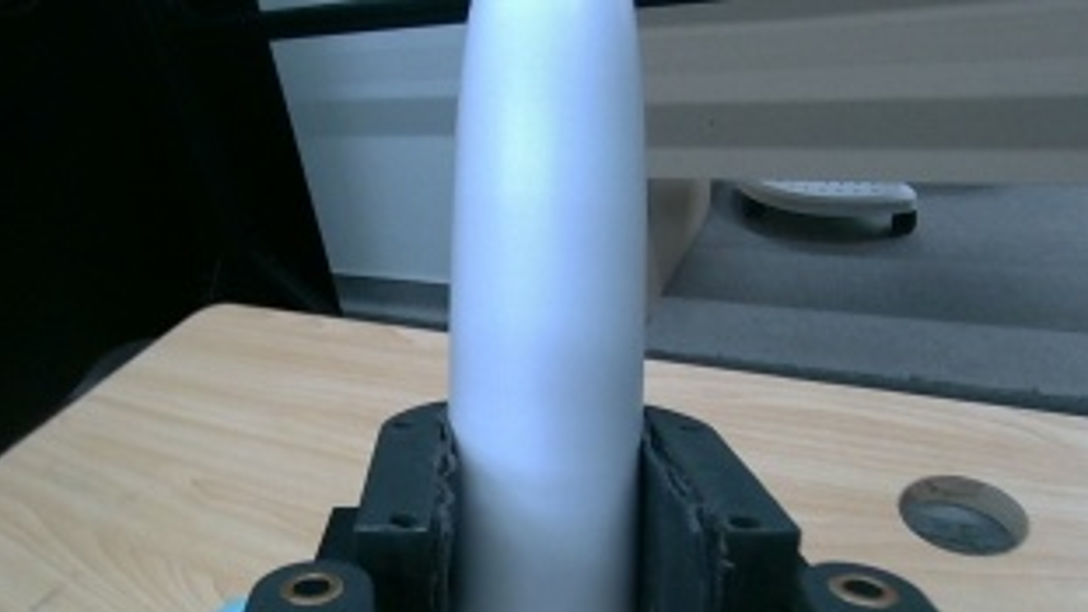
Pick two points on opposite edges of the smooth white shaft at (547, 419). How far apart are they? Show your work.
Physical span ~ 2.2 cm
Opposite edges: (451, 419), (637, 420)
Span in pixels = sqrt((637 - 451)**2 + (420 - 419)**2) = 186 px
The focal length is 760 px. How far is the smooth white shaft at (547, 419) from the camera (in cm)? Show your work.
Depth = focal length * physical span / span in pixels = 760 * 2.2 / 186 = 9.0 cm
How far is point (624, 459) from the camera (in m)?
0.092
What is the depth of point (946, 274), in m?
1.532
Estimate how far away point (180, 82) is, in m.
1.293
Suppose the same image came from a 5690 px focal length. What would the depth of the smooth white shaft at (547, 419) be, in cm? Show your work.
Depth = focal length * physical span / span in pixels = 5690 * 2.2 / 186 = 67.3 cm
